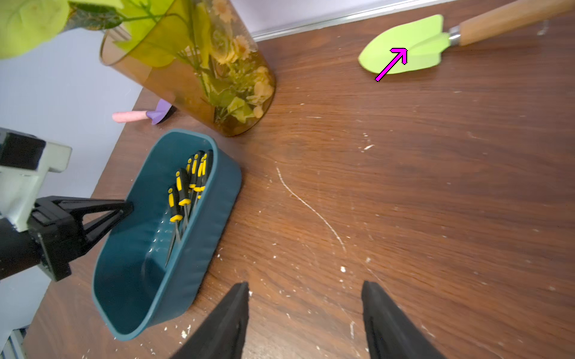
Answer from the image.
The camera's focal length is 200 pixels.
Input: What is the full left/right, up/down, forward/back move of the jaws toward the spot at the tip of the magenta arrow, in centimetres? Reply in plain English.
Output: The spot at the tip of the magenta arrow is 13.9 centimetres to the right, 11.2 centimetres up and 23.8 centimetres forward.
